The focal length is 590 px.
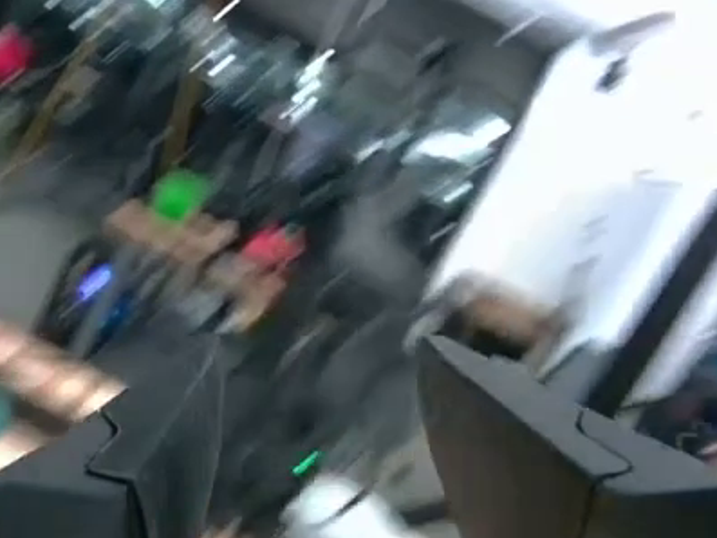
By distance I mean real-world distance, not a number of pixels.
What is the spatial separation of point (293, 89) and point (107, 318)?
2887 millimetres

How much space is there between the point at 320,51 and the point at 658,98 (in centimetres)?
259.3

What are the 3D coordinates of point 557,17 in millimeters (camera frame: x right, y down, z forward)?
(1394, -1798, 4367)

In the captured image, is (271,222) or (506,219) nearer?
(271,222)

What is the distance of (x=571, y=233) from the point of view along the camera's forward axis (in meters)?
4.858

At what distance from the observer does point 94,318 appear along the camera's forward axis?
1.936m

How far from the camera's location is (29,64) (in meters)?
4.144

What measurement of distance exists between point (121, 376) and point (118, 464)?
7.505ft

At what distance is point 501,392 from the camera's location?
3.28 inches

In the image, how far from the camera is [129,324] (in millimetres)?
2540

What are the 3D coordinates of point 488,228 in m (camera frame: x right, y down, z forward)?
(1.036, -0.334, 4.971)

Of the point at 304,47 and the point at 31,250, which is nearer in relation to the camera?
the point at 31,250

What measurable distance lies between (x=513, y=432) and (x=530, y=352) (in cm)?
518.4

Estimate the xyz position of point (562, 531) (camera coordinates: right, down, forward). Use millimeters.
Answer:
(22, 28, 67)

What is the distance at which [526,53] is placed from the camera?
15.861ft

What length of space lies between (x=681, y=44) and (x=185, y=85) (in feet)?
11.097

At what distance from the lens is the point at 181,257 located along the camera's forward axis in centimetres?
183.7

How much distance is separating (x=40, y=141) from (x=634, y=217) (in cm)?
460.7

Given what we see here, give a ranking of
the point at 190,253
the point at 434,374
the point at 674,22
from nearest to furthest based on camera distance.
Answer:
the point at 434,374, the point at 190,253, the point at 674,22

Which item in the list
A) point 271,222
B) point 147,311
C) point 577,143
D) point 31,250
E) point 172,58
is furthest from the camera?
point 577,143

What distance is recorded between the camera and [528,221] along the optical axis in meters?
4.917

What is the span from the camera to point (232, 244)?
2.053 meters

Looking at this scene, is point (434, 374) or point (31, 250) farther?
point (31, 250)
